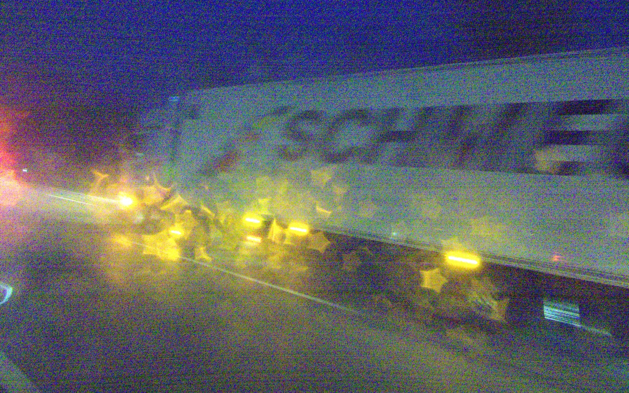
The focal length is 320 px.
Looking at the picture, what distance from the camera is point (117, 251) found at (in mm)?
6903

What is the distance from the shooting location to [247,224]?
724cm

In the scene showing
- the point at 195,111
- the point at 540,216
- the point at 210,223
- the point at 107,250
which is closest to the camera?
the point at 540,216

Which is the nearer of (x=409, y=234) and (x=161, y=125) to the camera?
(x=409, y=234)

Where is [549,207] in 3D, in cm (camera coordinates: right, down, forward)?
(327, 2, 452)

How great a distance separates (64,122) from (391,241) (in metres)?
78.2

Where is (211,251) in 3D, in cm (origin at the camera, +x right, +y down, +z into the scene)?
(-268, 114, 826)

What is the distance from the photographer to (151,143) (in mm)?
9573

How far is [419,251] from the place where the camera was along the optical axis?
5.29 m

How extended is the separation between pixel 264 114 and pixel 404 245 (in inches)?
162

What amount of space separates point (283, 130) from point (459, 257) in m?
4.20

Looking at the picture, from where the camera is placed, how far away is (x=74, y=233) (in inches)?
328

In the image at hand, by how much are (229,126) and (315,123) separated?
8.07 ft

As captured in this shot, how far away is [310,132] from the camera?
21.6 ft

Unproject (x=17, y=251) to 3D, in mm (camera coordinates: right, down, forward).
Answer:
(-5466, 808, 5920)

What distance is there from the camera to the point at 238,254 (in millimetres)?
7222

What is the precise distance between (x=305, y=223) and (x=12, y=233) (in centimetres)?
677

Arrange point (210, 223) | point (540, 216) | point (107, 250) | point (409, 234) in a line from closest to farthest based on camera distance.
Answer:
point (540, 216), point (409, 234), point (107, 250), point (210, 223)

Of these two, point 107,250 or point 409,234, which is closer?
point 409,234

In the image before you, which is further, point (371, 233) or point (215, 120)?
point (215, 120)

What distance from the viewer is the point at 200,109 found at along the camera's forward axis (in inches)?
359

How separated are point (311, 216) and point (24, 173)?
54.5 meters

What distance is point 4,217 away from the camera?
9.15m
